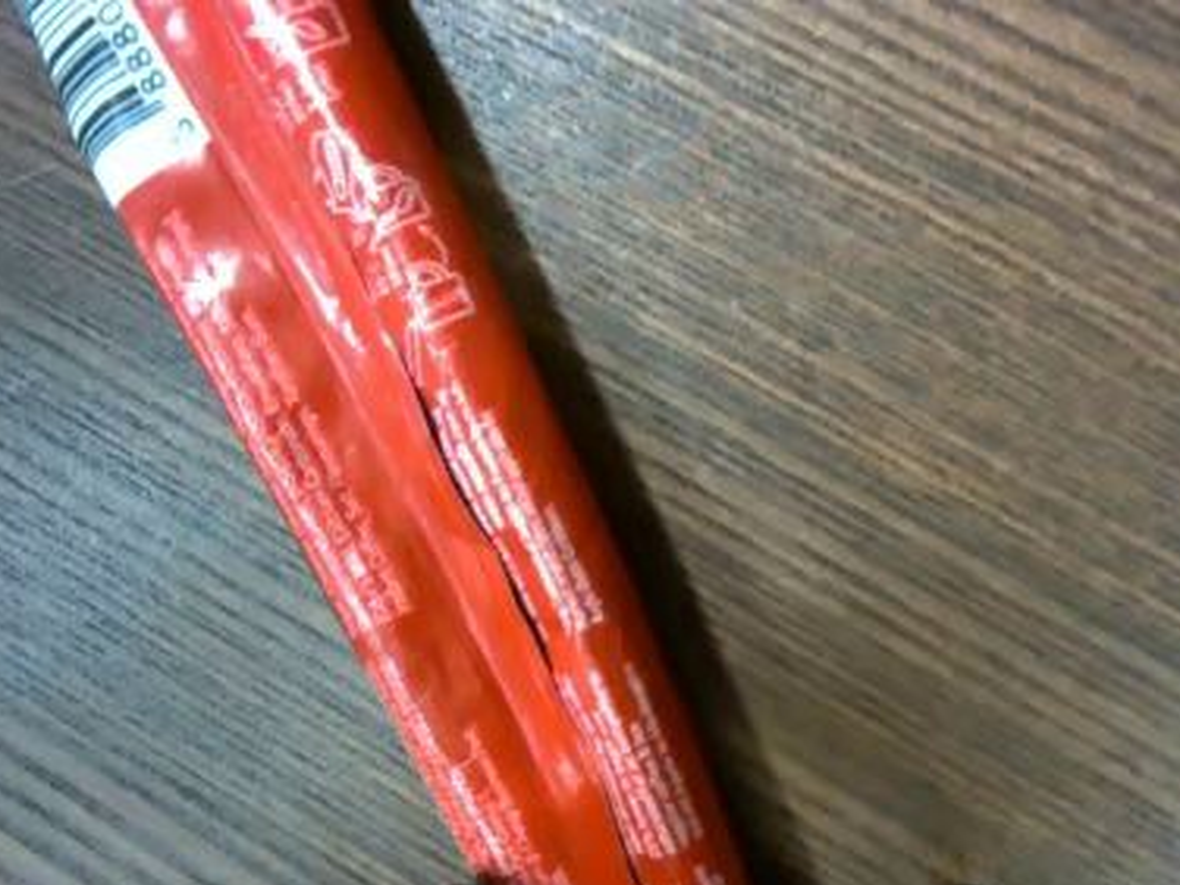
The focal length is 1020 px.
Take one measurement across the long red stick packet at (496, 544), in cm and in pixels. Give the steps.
Physical size ≈ 2.6 cm
Edges: (342, 621), (592, 497)
Size in pixels = √((592 − 342)² + (621 − 497)²) = 279 px
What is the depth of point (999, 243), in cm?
8.1
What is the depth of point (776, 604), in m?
0.092
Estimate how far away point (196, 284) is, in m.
0.087
